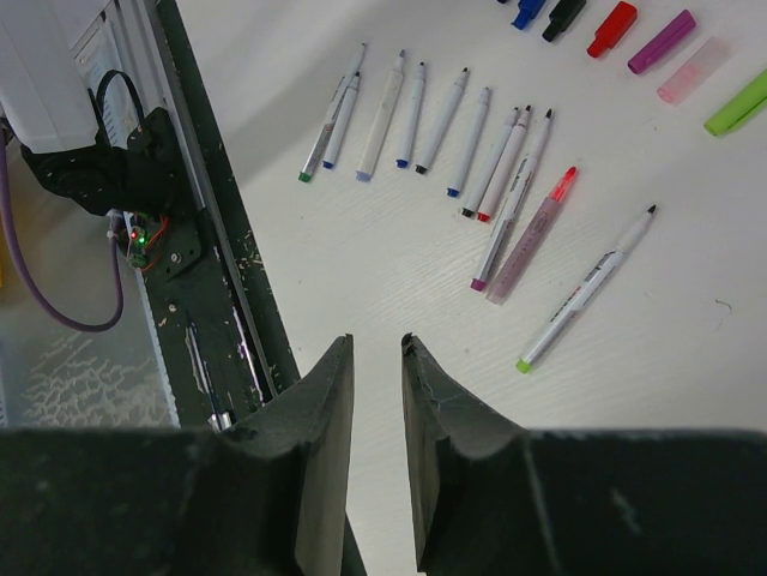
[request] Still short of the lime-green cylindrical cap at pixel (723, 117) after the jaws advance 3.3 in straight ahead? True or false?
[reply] true
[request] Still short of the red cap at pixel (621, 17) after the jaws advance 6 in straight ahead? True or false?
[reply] true
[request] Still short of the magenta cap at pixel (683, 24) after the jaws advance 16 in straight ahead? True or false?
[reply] false
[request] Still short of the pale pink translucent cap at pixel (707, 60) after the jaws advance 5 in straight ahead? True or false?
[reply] true
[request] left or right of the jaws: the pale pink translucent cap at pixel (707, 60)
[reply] I'd say right.
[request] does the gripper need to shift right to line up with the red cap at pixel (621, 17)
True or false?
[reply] true
